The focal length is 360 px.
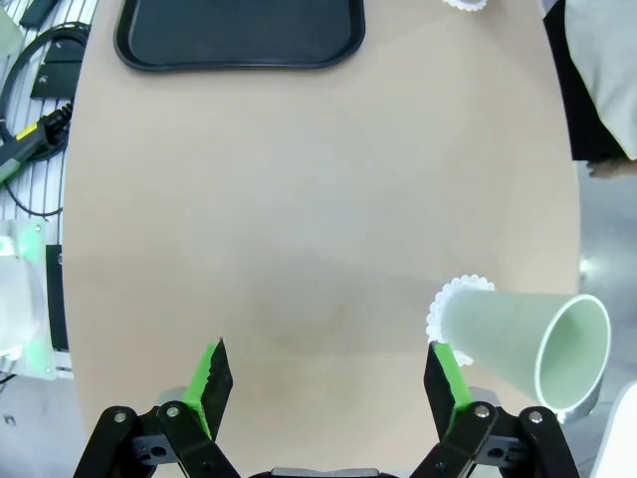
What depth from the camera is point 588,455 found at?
1.416 m

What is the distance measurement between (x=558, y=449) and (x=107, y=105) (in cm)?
40.7

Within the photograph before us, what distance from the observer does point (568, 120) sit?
1.841ft

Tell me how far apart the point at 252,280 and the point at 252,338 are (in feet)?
0.178

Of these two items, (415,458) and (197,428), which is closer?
(197,428)

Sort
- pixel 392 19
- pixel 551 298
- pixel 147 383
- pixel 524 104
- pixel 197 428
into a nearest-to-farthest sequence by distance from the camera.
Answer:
pixel 197 428, pixel 551 298, pixel 147 383, pixel 392 19, pixel 524 104

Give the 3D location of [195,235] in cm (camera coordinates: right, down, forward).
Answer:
(-11.4, -1.3, 31.4)

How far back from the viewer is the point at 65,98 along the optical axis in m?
0.406

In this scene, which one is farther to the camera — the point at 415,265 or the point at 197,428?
the point at 415,265

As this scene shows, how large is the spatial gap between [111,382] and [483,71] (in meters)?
0.532

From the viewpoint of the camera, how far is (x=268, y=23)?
12.53 inches

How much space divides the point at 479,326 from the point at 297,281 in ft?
0.553

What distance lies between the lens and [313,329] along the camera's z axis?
0.333 meters

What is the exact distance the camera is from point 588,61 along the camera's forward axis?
42.8 cm

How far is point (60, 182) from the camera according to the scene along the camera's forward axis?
420mm

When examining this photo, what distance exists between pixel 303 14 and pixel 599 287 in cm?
181.1

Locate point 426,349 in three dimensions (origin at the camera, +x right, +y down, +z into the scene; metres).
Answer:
(0.109, 0.103, 0.352)

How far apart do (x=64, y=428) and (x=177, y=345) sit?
542 millimetres

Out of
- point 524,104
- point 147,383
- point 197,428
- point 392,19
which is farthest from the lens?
point 524,104

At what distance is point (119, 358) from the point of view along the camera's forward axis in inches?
11.89

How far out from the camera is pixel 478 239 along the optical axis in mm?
360

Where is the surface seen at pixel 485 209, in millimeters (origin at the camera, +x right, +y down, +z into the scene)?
(178, -43, 361)

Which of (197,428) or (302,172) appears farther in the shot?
(302,172)
